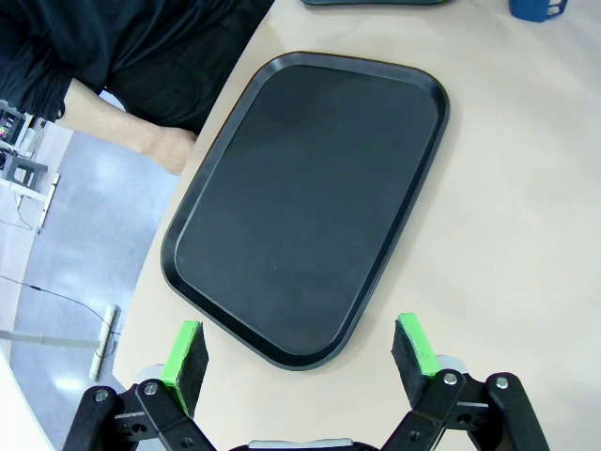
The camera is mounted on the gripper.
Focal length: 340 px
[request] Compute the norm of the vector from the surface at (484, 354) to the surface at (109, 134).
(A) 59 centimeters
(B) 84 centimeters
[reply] A
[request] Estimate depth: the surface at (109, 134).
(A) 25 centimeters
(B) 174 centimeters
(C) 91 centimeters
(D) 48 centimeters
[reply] D
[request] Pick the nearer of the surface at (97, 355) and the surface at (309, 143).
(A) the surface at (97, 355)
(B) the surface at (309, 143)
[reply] B
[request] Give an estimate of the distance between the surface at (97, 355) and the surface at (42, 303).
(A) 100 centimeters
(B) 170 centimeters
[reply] A
